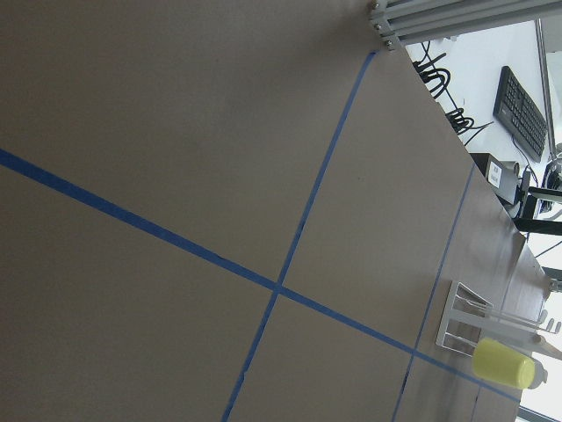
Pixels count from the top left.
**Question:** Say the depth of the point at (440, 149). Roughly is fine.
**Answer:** 73 cm.

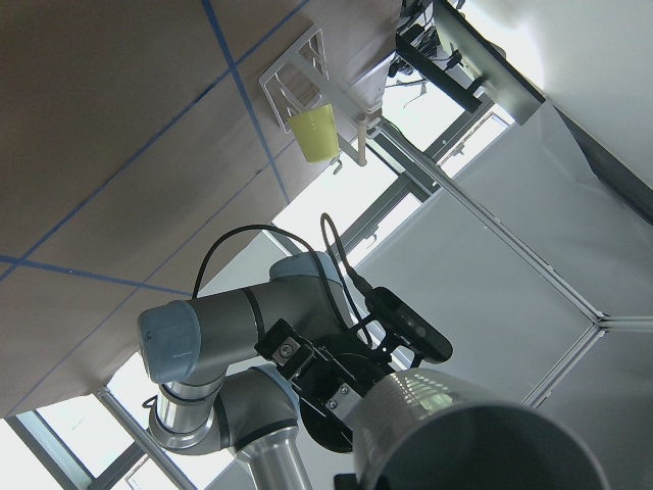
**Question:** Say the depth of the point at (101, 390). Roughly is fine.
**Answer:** 137 cm.

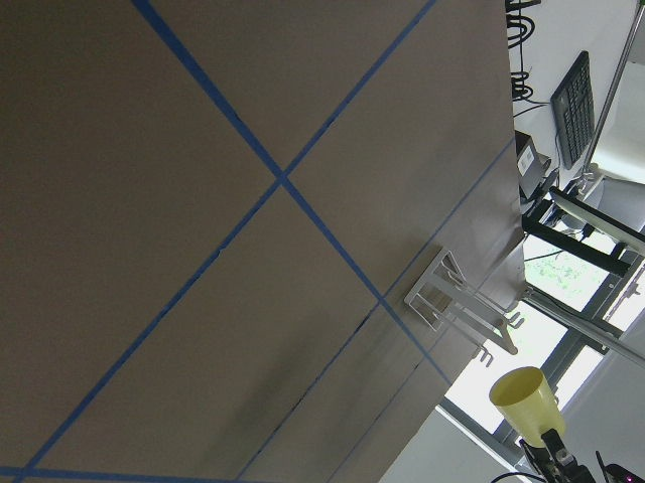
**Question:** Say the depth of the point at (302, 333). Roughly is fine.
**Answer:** 70 cm.

